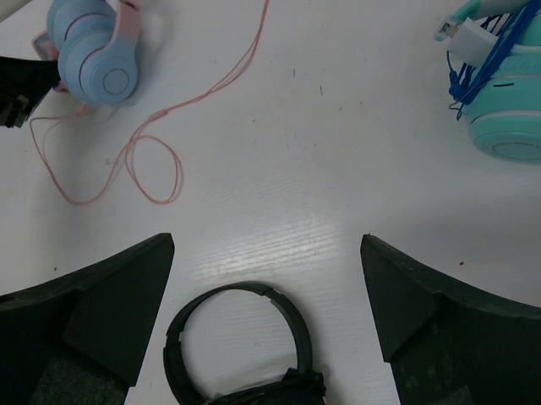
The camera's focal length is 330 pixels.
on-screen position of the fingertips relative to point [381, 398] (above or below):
above
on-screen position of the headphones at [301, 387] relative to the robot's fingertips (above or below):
below
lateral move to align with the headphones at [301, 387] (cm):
right: 3
